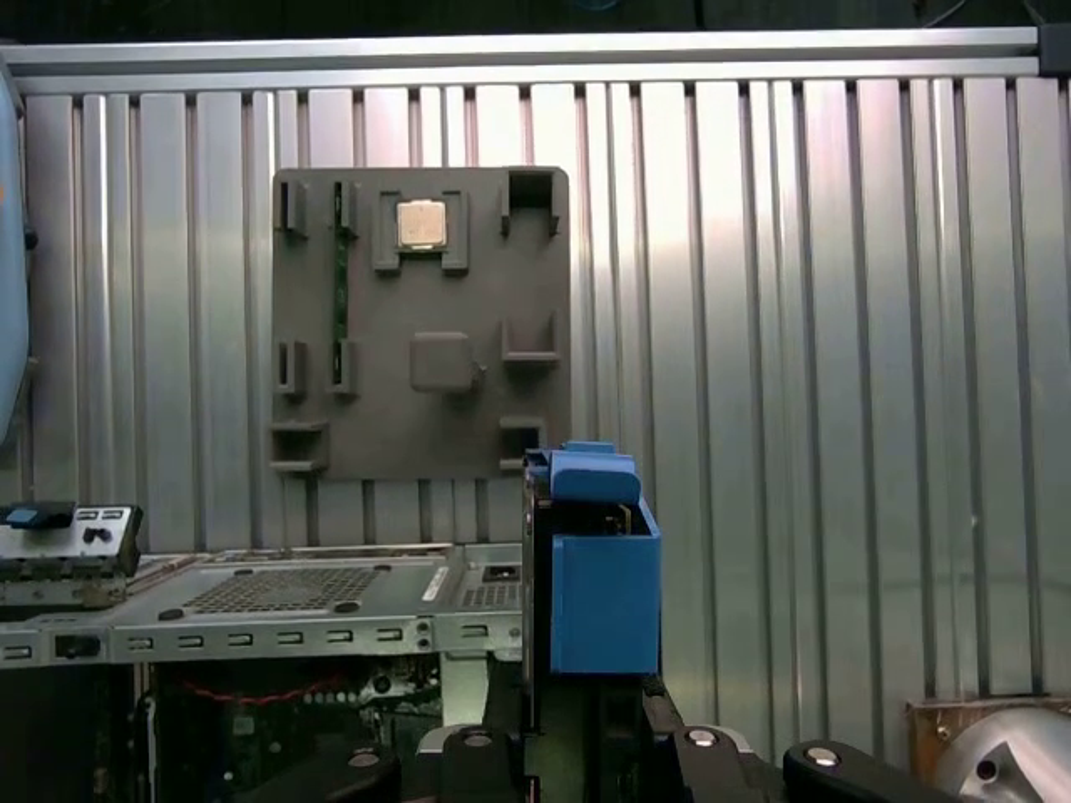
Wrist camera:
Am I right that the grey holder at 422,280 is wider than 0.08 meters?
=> yep
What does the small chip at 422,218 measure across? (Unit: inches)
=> 1.3
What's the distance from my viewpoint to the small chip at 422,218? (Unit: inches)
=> 17.6
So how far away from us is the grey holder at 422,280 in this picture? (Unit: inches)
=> 18.0
